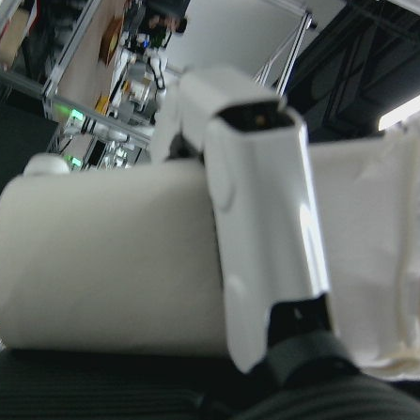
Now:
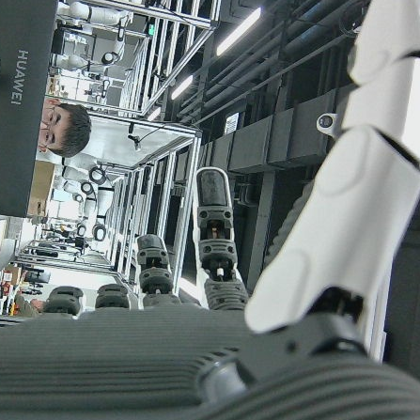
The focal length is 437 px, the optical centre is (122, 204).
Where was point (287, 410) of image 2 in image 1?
on the gripper
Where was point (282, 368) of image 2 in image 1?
on the gripper
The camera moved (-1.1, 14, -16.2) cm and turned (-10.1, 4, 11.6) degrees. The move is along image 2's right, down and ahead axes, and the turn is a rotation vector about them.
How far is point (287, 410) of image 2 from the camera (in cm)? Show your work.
Match in image 1: it moves with the camera, so can't triangulate
Depth by eye ≈ 8.7 cm
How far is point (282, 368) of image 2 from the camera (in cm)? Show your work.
Match in image 1: it moves with the camera, so can't triangulate
Depth by eye ≈ 9.4 cm
